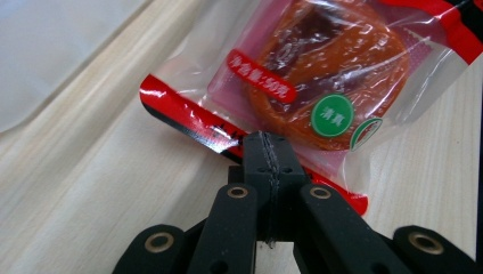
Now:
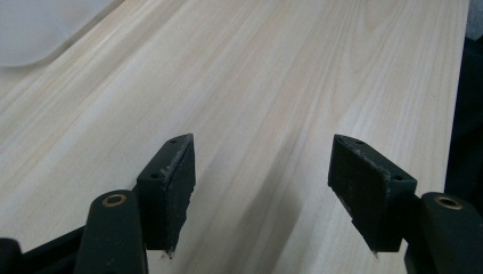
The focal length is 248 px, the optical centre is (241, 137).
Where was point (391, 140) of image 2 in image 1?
[416, 199]
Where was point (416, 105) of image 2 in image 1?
[439, 154]
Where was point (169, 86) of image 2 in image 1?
[170, 147]
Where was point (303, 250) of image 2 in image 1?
out of view
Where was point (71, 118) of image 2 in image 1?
[56, 195]
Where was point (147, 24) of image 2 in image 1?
[142, 69]
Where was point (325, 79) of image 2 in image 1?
hidden
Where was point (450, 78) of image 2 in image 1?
[472, 119]
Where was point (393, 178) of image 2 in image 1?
on the gripper
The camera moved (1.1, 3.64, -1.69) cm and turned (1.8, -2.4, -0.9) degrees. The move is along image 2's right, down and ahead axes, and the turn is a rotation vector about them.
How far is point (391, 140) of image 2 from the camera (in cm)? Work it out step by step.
Match in image 1: (416, 199)
Lens distortion: small
Corrected for the turn = (416, 199) rotated by (-1.8, 2.4, 0.9) degrees = (433, 212)
Parallax in y = 212 − 140 = 72 px
Pixels from centre = 212 − 137 = 75 px
Depth = (focal length × move down − pixels from centre × move ahead) / parallax = (248 × 3.64 − 75 × (-1.69)) / 72 = (902.72 − (-126.75)) / 72 = 1029.47 / 72 = 14.3 cm
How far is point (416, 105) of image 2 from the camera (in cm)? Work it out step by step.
Match in image 1: (439, 154)
Lens distortion: small
Corrected for the turn = (439, 154) rotated by (-1.8, 2.4, 0.9) degrees = (457, 166)
Parallax in y = 166 − 105 = 61 px
Pixels from centre = 166 − 137 = 29 px
Depth = (focal length × move down − pixels from centre × move ahead) / parallax = (248 × 3.64 − 29 × (-1.69)) / 61 = (902.72 − (-49.01)) / 61 = 951.73 / 61 = 15.6 cm
